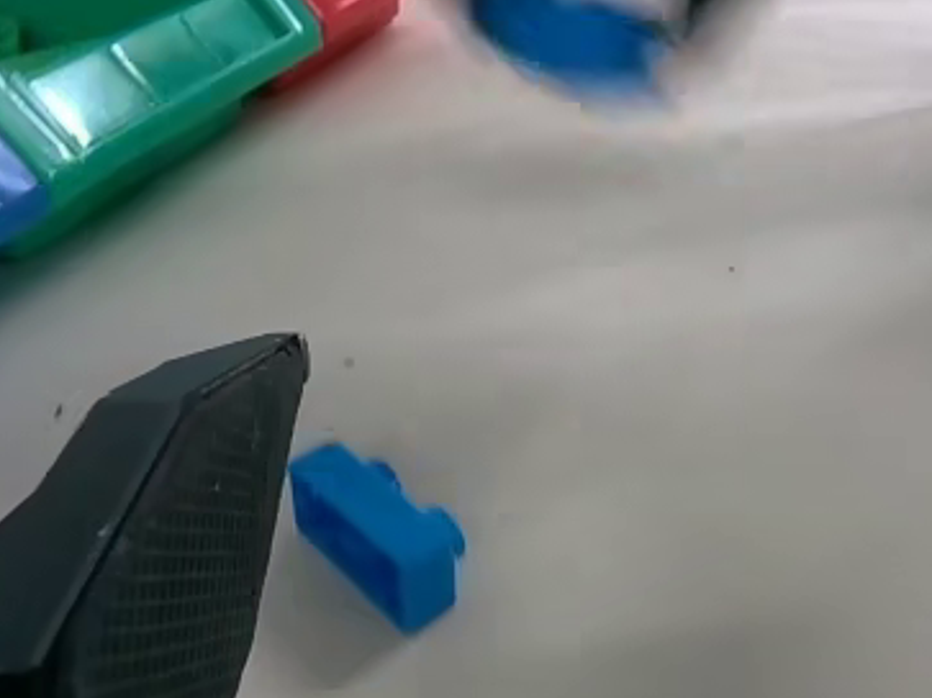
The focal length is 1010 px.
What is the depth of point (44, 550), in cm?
6.2
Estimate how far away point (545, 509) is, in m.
0.178
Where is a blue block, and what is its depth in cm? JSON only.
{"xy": [401, 550], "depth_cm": 15.1}
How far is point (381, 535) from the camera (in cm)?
15.4
